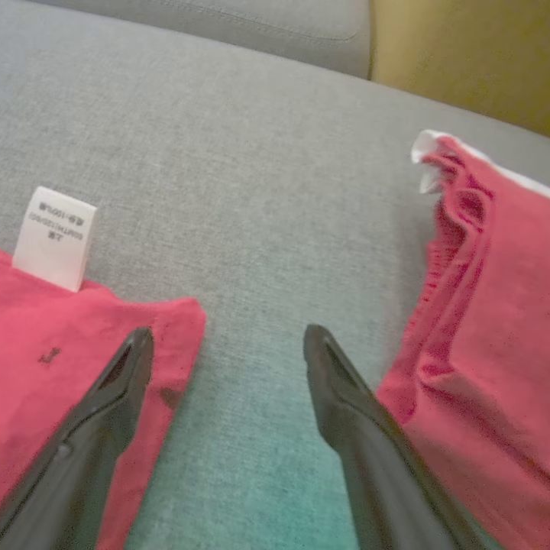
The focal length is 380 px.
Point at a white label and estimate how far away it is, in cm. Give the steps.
Location: (56, 236)
Edges: (44, 279), (68, 196)
Span in pixels = √((68 - 44)² + (279 - 196)²) = 86 px
Real span ≈ 3.1 cm
Depth = focal length · real span / span in pixels = 380 · 3.1 / 86 = 13.7 cm
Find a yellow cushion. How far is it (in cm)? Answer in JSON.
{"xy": [533, 61], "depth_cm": 34.8}
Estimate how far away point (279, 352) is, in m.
0.146
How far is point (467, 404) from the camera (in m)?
0.115
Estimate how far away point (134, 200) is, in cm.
17.3
